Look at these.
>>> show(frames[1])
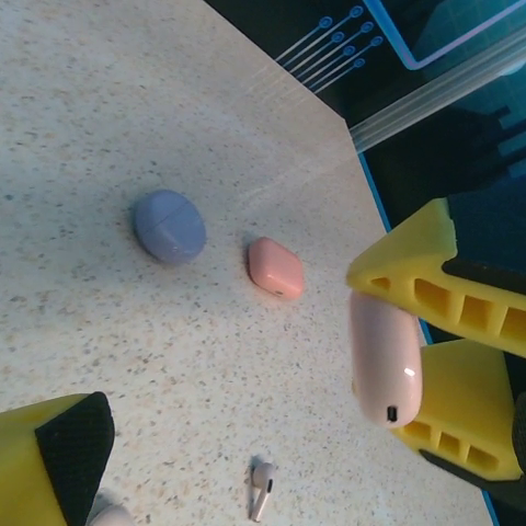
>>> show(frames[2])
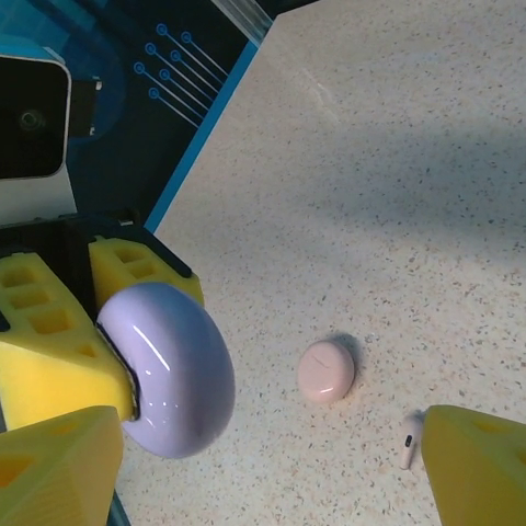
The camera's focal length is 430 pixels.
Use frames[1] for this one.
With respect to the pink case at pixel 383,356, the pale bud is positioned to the left in the frame.
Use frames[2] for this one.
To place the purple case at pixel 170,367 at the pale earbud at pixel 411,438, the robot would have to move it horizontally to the right in the image.
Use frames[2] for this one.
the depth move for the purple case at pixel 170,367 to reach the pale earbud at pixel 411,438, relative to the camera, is farther
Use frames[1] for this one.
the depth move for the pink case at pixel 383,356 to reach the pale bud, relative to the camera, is farther
